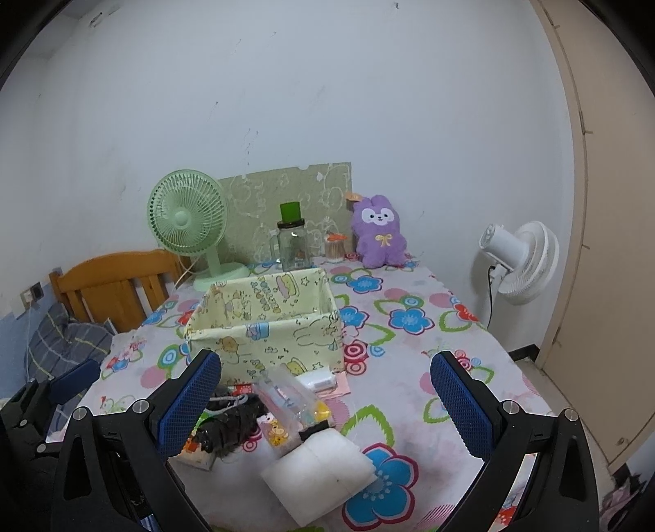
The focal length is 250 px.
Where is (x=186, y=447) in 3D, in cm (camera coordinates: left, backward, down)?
(14.6, -19.1, 17.5)

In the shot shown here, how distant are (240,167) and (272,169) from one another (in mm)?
98

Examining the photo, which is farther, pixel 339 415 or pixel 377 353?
pixel 377 353

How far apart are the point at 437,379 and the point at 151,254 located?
0.90m

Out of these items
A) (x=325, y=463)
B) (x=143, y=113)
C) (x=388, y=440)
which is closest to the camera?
(x=325, y=463)

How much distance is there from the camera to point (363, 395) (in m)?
0.28

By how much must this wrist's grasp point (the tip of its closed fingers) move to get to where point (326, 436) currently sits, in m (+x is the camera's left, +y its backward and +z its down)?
(0.000, -0.077, 0.111)

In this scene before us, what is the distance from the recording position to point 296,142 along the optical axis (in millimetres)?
647

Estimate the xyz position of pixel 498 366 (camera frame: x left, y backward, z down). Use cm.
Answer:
(-24.3, -27.8, 12.0)

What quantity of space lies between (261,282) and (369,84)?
65.4 cm

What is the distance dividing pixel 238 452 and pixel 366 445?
0.448 feet

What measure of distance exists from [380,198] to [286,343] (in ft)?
1.82

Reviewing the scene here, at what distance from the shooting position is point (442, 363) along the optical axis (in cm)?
9.6

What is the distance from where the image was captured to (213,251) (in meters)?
0.64

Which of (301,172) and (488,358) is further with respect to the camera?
(301,172)

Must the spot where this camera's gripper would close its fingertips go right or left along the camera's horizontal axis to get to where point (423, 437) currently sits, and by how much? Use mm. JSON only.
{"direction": "right", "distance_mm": 102}

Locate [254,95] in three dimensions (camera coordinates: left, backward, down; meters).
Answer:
(0.211, -0.575, -0.547)

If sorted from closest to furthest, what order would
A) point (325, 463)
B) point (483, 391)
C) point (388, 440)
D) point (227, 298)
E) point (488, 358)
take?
point (483, 391), point (325, 463), point (388, 440), point (488, 358), point (227, 298)

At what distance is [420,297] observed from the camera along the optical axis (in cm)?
48.4

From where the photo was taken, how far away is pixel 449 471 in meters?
0.17

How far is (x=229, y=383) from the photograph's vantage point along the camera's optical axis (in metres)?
0.30

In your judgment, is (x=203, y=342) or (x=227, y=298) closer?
(x=203, y=342)

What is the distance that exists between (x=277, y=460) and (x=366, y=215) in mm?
604

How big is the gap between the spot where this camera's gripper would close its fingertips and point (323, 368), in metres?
0.18

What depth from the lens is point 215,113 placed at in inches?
23.14

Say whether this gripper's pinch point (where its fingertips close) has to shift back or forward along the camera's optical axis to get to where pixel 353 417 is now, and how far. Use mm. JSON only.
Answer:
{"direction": "forward", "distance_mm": 125}

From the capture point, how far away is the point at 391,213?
2.176 feet
